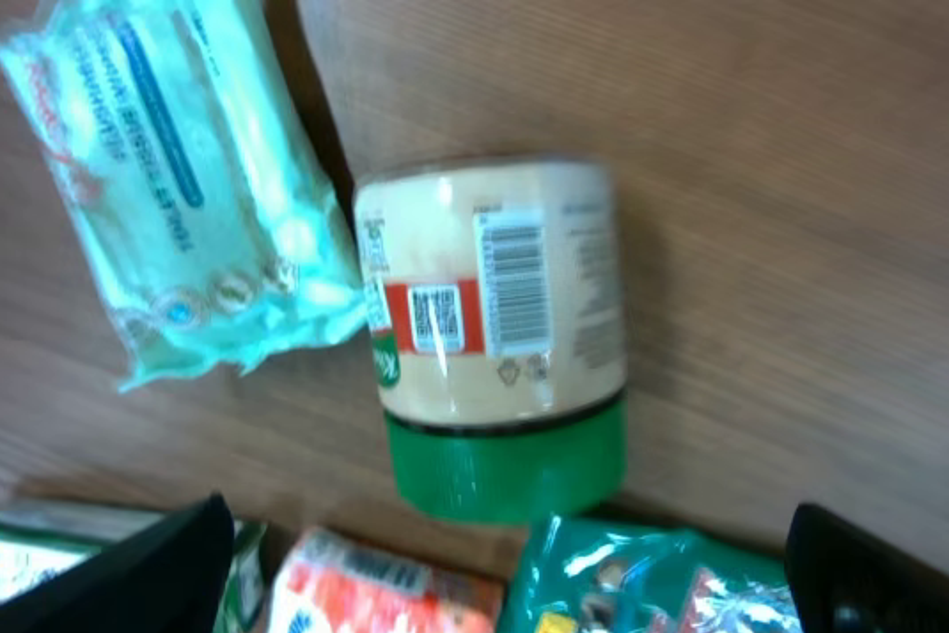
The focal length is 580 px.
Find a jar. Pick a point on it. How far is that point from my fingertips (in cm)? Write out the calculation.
Where the fingertips would meet: pixel (508, 528), depth ≈ 9.5 cm
Jar: pixel (485, 233), depth ≈ 12.6 cm
Forward = object depth − fingertip depth = 12.6 − 9.5 = 3.1 cm
Right of the fingertips ≈ -0.5 cm
Down from the fingertips ≈ -5.3 cm
Total distance = √(forward² + right² + down²) = √(3.1² + (-0.5)² + (-5.3)²) = 6.2 cm
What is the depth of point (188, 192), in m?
0.163
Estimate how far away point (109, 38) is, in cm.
15.4
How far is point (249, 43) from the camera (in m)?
0.164
